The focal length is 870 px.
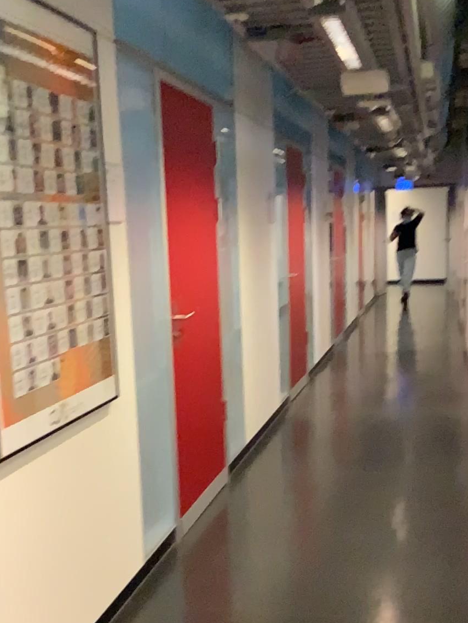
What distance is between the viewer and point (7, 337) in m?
2.42

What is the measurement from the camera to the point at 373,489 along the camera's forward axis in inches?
186

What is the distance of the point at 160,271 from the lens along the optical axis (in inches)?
152

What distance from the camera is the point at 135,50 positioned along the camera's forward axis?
3.63 meters

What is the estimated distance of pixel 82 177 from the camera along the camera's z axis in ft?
9.55

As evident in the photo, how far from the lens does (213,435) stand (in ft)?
15.8

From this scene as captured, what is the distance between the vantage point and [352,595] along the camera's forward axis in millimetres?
3345

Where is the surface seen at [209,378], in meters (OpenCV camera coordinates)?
(-0.13, 0.36, 4.70)

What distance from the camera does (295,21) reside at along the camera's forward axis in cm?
395

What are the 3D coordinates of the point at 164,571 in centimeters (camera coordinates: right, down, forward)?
(-30, 111, 366)

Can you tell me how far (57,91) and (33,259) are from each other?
561mm

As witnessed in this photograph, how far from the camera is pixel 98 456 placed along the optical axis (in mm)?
3093

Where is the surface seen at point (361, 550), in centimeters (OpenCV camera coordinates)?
(57, 107, 382)
